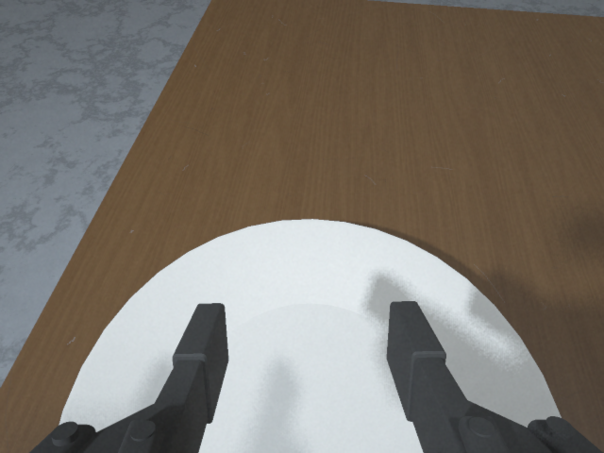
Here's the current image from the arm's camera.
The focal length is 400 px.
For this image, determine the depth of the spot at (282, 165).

332 millimeters.

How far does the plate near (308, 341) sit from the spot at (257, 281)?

49 millimeters.

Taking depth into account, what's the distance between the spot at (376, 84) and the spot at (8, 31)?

2489 millimeters.

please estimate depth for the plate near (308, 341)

237 millimeters.

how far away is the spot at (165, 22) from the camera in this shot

2192 millimeters.

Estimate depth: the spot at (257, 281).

254 millimeters.

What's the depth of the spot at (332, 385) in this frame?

222 millimeters.

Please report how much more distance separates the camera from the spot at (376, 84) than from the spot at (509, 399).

197 millimeters.

